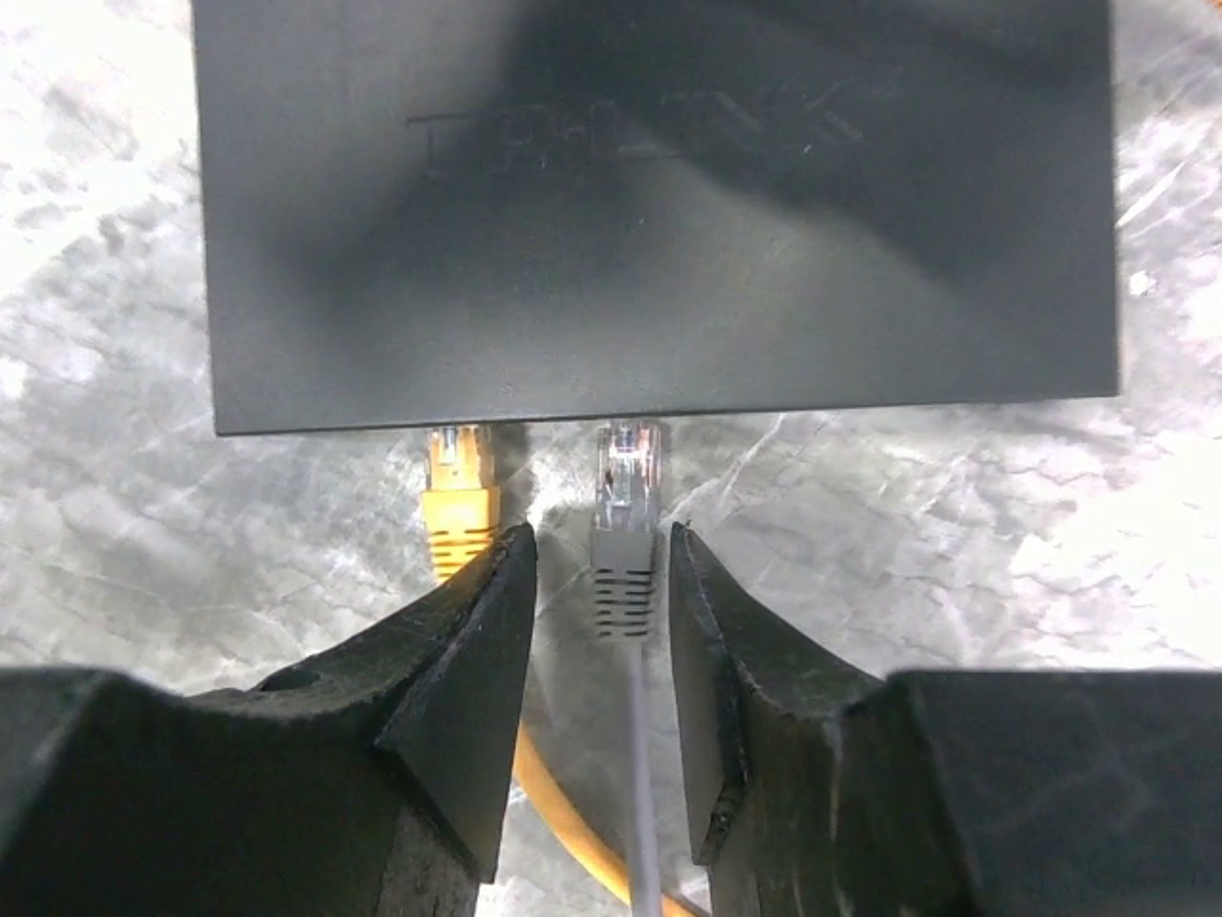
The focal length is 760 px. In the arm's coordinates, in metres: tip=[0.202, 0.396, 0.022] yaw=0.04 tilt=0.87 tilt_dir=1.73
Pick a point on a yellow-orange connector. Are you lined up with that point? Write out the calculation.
Yellow-orange connector: pixel (461, 505)
Spot straight below the gripper: (601, 545)
Error right in the image ≈ -0.027 m
Error up in the image ≈ 0.008 m
Image right, in the arm's axes = (cos(yaw), sin(yaw)) = (cos(0.04), sin(0.04)) = (0.999, 0.040)
Image up, in the arm's axes = (-sin(yaw), cos(yaw)) = (-0.040, 0.999)
Move = error right × image right + error up × image up = -0.027 × (0.999, 0.040) + 0.008 × (-0.040, 0.999) = (-0.027, 0.007) m
New position = tip + move = (0.202, 0.396) + (-0.027, 0.007) = (0.175, 0.403) m
Distance to move = √((-0.027)² + 0.007²) = 0.028 m
Lined up (within 0.02 m)? 0.028 ≥ 0.02, so no
